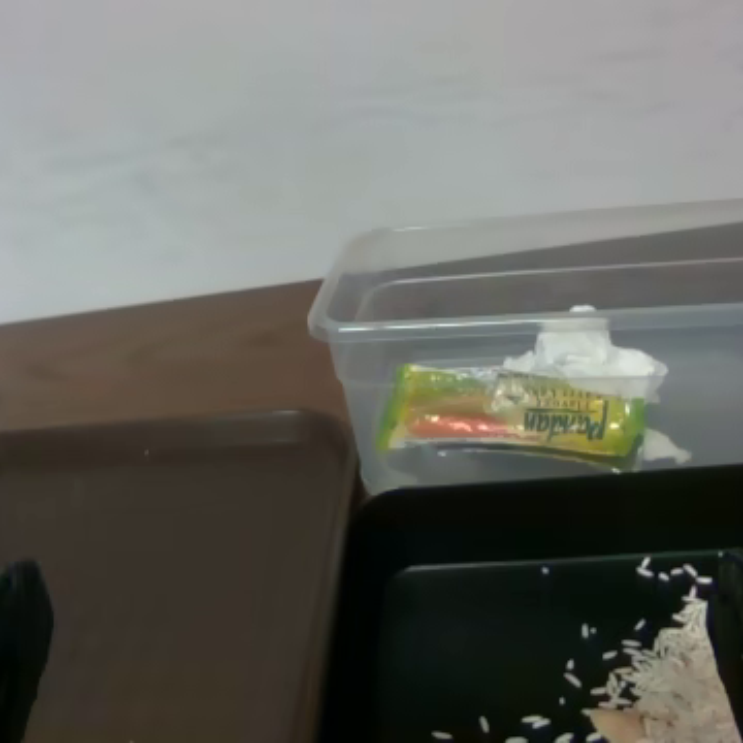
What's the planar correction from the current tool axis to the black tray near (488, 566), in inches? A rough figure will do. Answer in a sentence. To line the gripper up with the black tray near (488, 566) in its own frame, it should move 2 in to the right and 5 in down.
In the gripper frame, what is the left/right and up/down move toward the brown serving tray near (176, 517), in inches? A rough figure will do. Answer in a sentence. To line the gripper up with the brown serving tray near (176, 517) in its own frame, it should move 4 in to the left and 6 in down.
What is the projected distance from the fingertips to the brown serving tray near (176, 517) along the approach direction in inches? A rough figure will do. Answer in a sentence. The approach depth from the fingertips to the brown serving tray near (176, 517) is about 9 in.
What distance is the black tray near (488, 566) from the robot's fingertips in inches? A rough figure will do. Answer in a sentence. The distance from the fingertips to the black tray near (488, 566) is 9 in.
